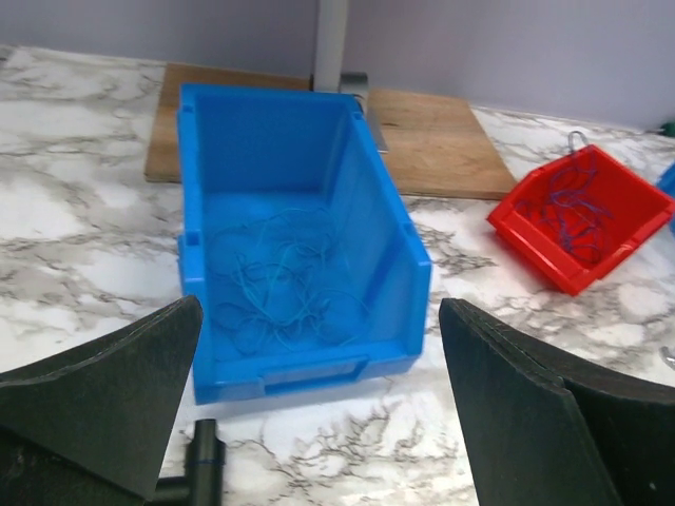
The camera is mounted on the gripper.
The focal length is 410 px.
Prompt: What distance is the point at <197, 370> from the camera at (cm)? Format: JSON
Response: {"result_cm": 23.7}

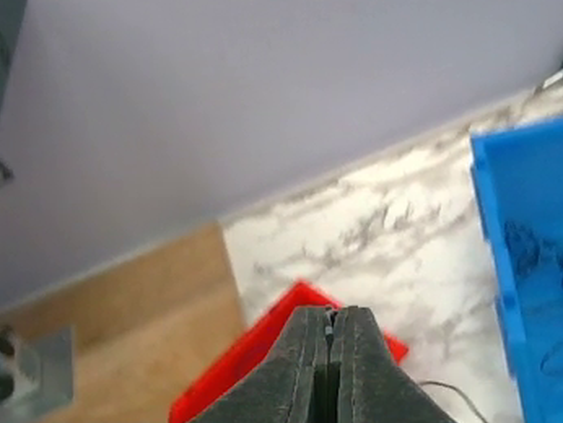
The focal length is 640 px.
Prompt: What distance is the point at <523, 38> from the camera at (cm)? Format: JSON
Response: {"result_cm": 67.2}

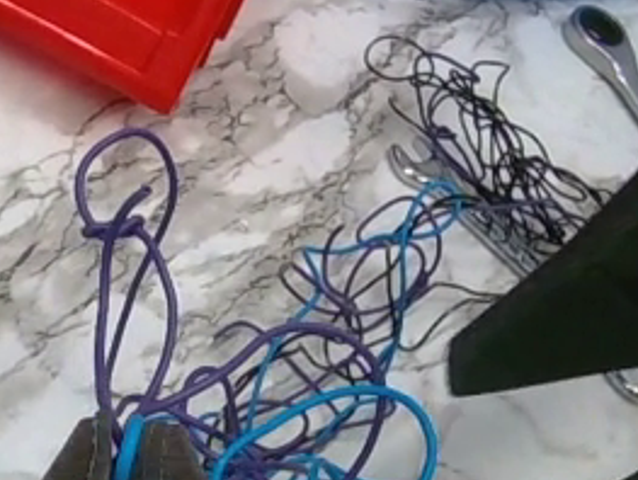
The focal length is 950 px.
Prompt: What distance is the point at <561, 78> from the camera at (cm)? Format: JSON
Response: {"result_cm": 50.6}

